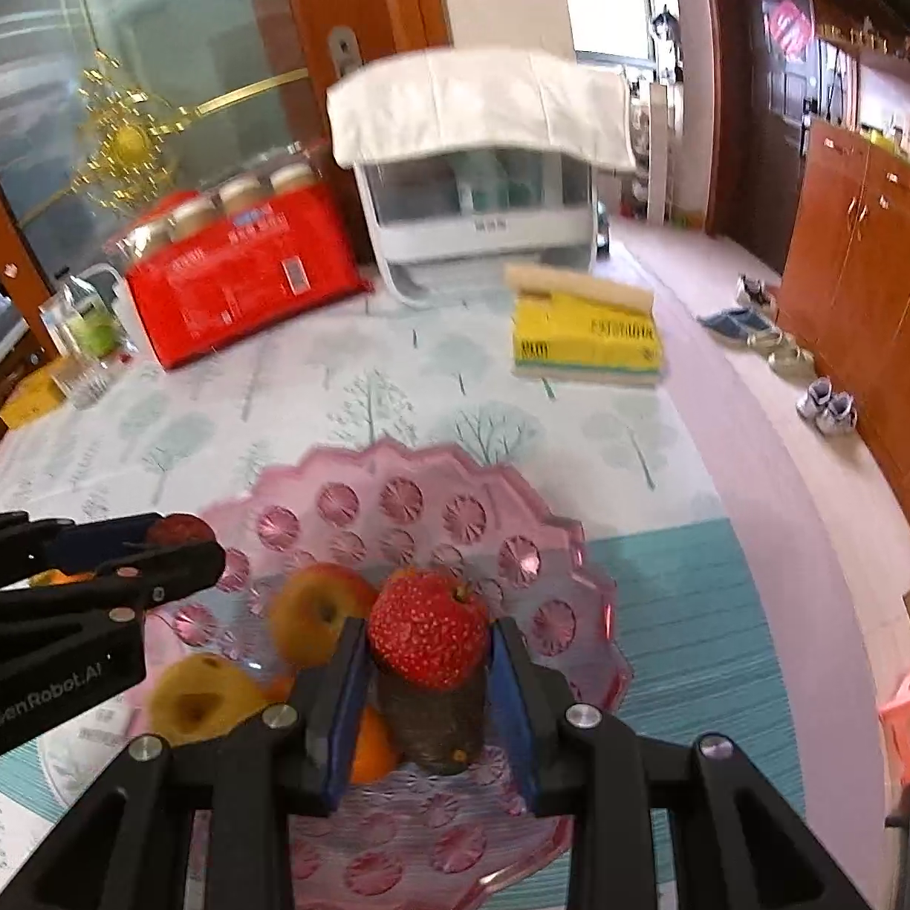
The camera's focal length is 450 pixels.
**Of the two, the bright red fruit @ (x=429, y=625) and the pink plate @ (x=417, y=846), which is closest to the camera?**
The bright red fruit, it seems.

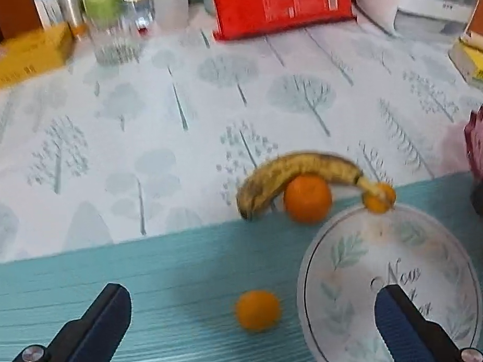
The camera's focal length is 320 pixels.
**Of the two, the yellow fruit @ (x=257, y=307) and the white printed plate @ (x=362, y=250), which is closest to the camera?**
The yellow fruit, it seems.

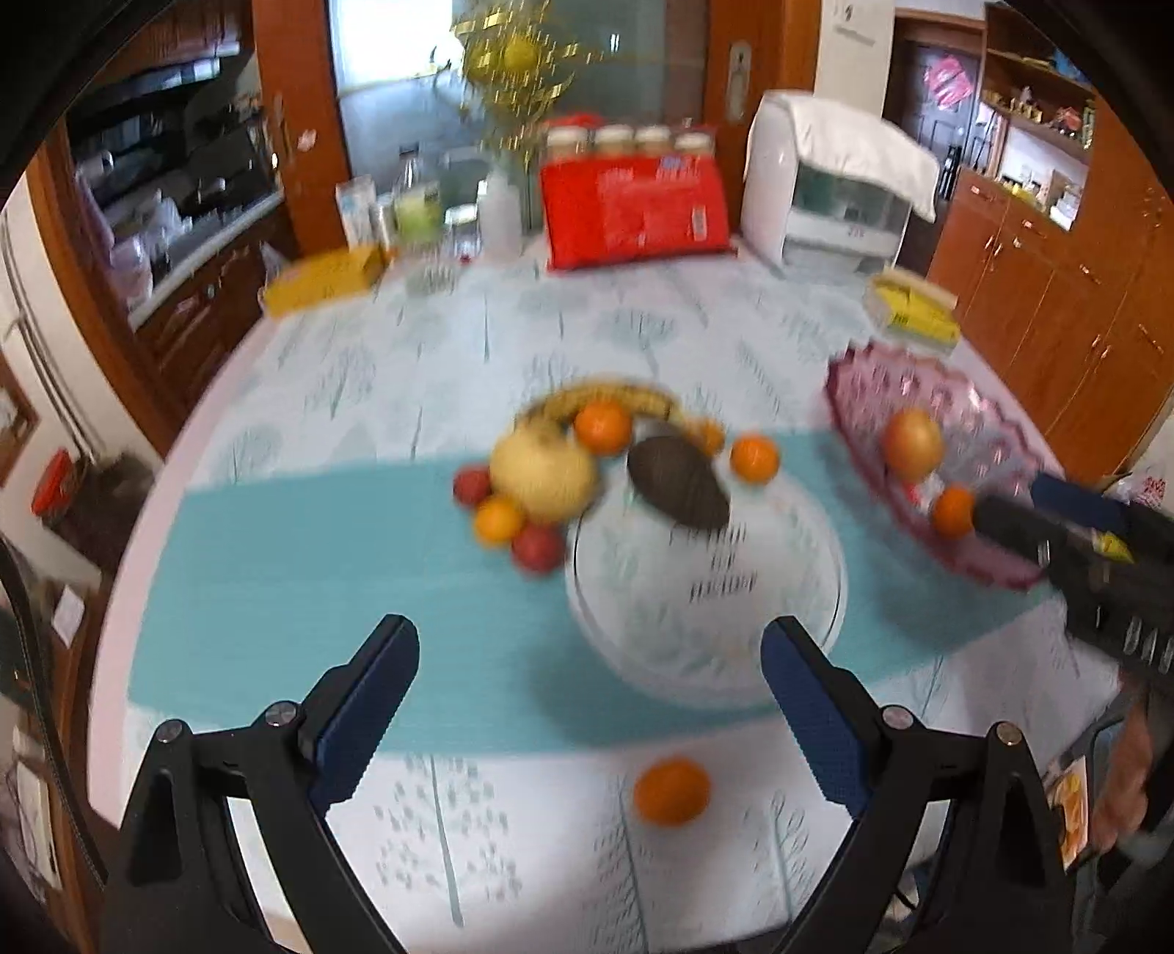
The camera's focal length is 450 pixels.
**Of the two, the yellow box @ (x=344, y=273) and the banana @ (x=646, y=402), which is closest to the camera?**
The banana, it seems.

